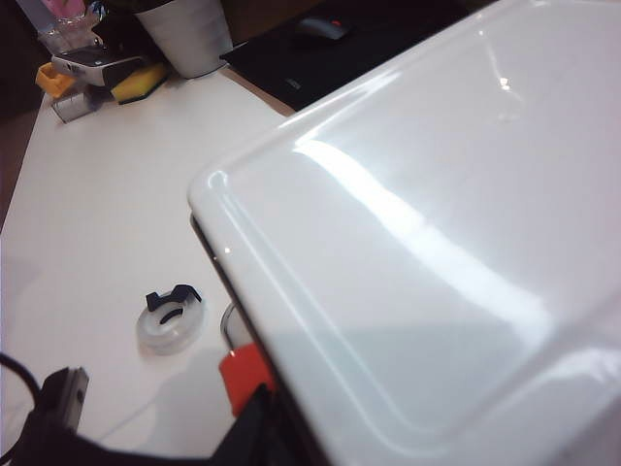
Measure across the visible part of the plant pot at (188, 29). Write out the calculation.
True size ≈ 13.3 cm
Edge pixels: (159, 47), (226, 23)
Size in pixels = √((226 - 159)² + (47 - 23)²) = 71 px
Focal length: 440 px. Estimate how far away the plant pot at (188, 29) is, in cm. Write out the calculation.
Depth = focal length × true size / size in pixels = 440 × 13.3 / 71 = 82.4 cm
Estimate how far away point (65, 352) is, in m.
0.359
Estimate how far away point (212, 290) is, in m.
0.358
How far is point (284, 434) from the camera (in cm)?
8.2
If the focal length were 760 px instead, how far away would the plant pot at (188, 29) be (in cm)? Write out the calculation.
Depth = focal length × true size / size in pixels = 760 × 13.3 / 71 = 142.4 cm
